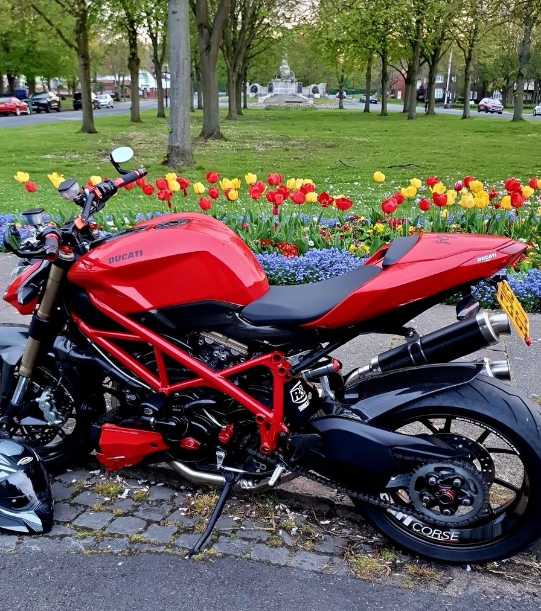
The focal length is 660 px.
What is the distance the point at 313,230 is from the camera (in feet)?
22.1

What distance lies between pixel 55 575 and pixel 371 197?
8962mm

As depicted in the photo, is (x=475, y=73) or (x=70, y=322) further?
(x=475, y=73)

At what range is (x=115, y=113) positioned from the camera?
48.4 m

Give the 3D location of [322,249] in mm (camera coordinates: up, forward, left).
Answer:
(545, 6464, -509)

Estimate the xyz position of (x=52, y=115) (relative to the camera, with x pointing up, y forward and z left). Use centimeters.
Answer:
(1336, 4605, 1527)

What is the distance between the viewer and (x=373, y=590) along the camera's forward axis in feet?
8.54

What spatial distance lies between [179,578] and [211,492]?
62cm

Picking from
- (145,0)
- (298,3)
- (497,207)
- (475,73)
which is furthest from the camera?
(475,73)

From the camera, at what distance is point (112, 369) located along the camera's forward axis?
9.64 feet

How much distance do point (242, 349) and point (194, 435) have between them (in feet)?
1.54

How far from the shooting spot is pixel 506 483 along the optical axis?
280cm

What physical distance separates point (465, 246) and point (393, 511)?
1145 mm

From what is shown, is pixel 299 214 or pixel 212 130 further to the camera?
pixel 212 130

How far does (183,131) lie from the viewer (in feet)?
45.4

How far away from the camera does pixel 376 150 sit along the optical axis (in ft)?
64.8

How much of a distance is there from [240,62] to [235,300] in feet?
126

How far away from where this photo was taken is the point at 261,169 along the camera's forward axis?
14.4 meters

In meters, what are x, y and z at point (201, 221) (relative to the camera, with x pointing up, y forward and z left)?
(0.36, 2.85, 0.30)

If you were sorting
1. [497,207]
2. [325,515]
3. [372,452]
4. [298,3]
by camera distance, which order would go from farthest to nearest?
[298,3] → [497,207] → [325,515] → [372,452]

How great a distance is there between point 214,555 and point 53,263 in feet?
4.67

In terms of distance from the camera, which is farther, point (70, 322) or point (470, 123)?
point (470, 123)

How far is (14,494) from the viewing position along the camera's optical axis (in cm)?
289
